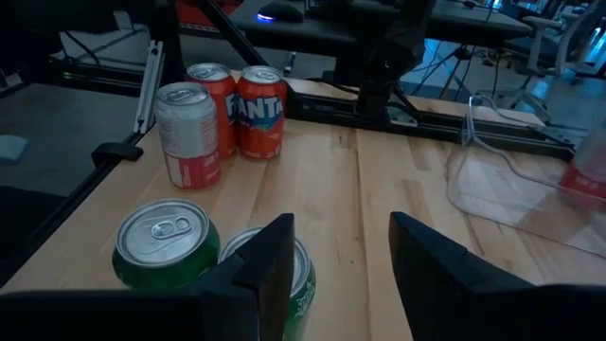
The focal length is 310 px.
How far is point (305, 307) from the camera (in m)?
0.18
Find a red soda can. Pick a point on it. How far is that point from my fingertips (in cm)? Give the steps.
Where the fingertips would meet: pixel (335, 225), depth ≈ 10.9 cm
Red soda can: pixel (186, 109), depth ≈ 32.7 cm
Forward = object depth - fingertip depth = 32.7 - 10.9 = 21.8 cm
Right of the fingertips ≈ -13.8 cm
Down from the fingertips ≈ -8.6 cm
Total distance = √(forward² + right² + down²) = √(21.8² + (-13.8)² + (-8.6)²) = 27.2 cm
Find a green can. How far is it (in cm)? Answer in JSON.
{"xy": [304, 274], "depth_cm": 18.2}
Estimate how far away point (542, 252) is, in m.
0.38
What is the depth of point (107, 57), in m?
2.90
